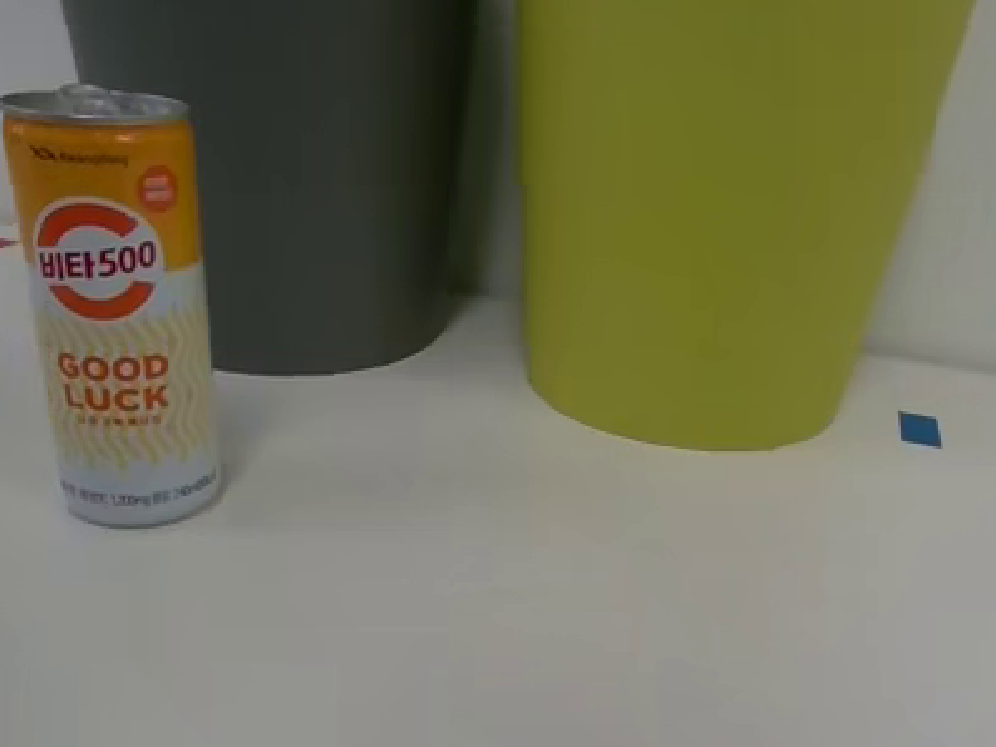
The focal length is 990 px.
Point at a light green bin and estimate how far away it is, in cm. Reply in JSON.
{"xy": [731, 91], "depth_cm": 35.2}
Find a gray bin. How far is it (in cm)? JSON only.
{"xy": [317, 8], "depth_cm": 38.1}
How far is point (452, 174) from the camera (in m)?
0.489
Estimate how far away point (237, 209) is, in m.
0.418
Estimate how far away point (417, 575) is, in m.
0.327
